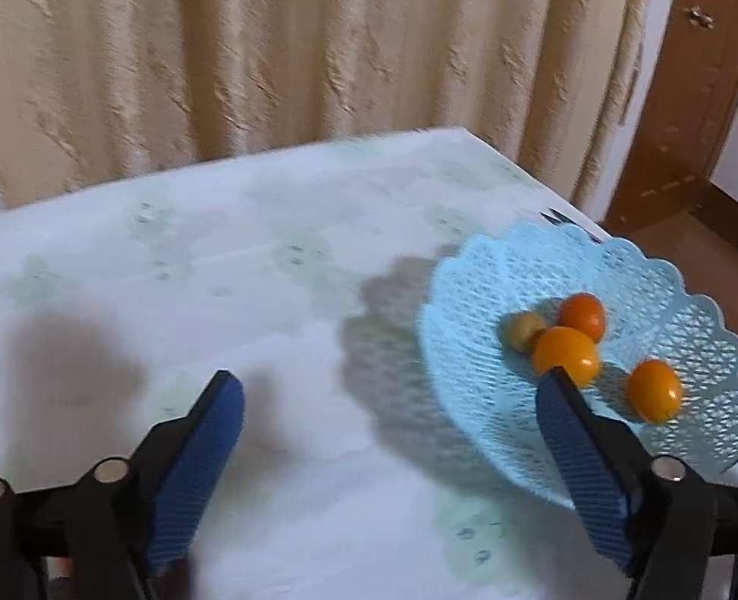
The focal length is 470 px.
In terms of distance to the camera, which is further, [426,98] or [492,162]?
[426,98]

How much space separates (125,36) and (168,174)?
198 millimetres

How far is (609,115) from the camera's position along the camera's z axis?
861mm

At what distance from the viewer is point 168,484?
0.246 ft

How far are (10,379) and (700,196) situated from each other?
8.850 ft

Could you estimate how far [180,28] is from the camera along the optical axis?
1.749 feet

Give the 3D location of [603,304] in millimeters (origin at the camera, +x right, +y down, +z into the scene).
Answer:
(173, 6, 316)

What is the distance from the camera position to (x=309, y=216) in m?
0.40

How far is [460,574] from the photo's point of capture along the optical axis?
0.20m

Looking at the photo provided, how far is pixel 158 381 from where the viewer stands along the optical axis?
10.51 inches

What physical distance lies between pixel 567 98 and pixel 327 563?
90.3 centimetres

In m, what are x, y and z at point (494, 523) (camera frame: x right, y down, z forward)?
(0.063, 0.118, 0.218)

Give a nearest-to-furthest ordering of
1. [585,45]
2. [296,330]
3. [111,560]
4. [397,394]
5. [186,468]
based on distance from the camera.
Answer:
[111,560] → [186,468] → [397,394] → [296,330] → [585,45]

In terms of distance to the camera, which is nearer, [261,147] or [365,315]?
[365,315]

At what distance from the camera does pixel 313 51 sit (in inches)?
23.21

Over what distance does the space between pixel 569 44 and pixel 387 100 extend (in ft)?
1.24

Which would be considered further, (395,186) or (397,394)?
(395,186)

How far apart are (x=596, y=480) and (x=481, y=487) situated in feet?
0.56

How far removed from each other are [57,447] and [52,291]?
5.55 inches

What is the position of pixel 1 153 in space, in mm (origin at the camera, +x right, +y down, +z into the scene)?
(-485, -173, 447)

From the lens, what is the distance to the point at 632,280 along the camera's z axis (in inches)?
12.07

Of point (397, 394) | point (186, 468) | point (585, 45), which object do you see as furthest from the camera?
point (585, 45)

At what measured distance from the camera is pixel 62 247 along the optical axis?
0.34 metres
